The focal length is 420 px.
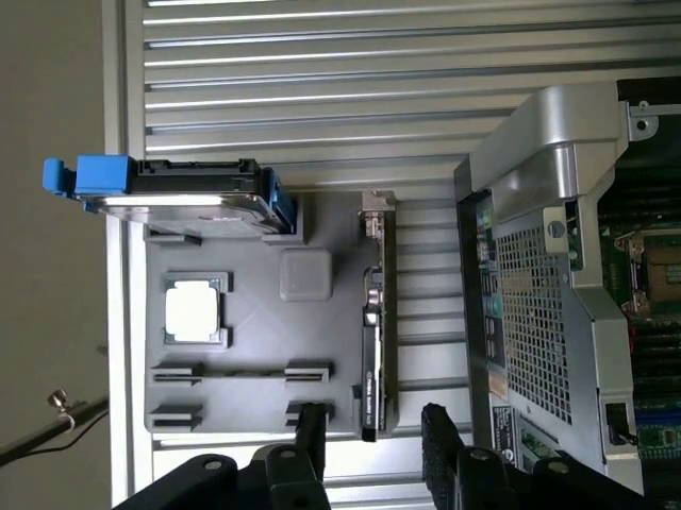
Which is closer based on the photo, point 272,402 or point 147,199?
point 147,199

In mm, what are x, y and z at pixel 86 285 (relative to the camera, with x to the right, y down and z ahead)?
(-746, 75, 1225)

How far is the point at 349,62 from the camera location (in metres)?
0.384

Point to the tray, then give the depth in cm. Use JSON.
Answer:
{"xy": [308, 360], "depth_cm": 36.2}

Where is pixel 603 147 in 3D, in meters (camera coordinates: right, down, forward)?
(0.132, -0.056, 0.207)

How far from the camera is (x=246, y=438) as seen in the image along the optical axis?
364mm

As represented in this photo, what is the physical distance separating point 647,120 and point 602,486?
19.2 cm

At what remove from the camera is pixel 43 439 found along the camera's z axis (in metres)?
0.502

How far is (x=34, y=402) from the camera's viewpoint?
1.215 metres

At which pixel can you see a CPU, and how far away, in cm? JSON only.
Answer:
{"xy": [195, 317], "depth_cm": 35.0}

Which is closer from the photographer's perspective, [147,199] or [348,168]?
[147,199]

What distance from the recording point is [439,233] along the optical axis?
37.3 cm

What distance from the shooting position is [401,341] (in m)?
0.370

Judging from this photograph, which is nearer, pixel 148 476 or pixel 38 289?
pixel 148 476

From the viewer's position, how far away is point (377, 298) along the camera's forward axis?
0.953 feet

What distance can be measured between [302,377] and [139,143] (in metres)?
0.256

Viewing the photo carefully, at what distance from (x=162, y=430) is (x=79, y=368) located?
42.87 inches

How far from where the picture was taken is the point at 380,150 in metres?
0.379

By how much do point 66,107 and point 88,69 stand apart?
13.6 cm
